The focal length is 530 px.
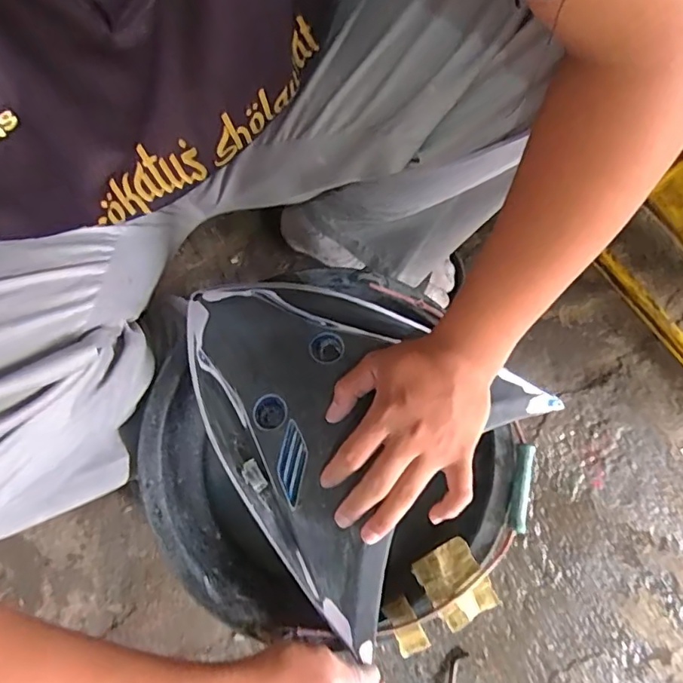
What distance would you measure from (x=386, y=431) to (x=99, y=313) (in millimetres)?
229

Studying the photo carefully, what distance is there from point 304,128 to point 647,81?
0.873ft

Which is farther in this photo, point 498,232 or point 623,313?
point 623,313

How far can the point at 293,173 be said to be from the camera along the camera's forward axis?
50.1 centimetres

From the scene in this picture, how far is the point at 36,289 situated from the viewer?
1.128 ft

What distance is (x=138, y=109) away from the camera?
1.009 ft

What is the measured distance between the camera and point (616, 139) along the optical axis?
28.3 centimetres

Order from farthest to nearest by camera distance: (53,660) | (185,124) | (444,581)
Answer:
(444,581), (185,124), (53,660)

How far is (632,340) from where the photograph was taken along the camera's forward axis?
755mm

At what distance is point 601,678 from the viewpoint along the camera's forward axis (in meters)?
0.665

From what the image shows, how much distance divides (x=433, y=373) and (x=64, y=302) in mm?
265

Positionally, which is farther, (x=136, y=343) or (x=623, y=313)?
(x=623, y=313)

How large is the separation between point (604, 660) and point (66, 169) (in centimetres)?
78.9

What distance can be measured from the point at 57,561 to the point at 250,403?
434 millimetres

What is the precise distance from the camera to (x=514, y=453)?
1.533ft

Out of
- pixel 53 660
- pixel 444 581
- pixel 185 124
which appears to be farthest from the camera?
pixel 444 581

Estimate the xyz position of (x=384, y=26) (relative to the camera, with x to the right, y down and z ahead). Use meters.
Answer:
(0.030, -0.221, 0.371)

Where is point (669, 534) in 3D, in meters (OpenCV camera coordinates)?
(0.437, 0.257, 0.706)

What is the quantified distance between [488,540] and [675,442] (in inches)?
17.18

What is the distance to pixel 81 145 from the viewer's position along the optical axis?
0.986 feet

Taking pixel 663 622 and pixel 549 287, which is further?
pixel 663 622

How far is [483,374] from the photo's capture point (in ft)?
1.337

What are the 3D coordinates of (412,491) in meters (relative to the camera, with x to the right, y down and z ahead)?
(0.052, 0.110, 0.389)
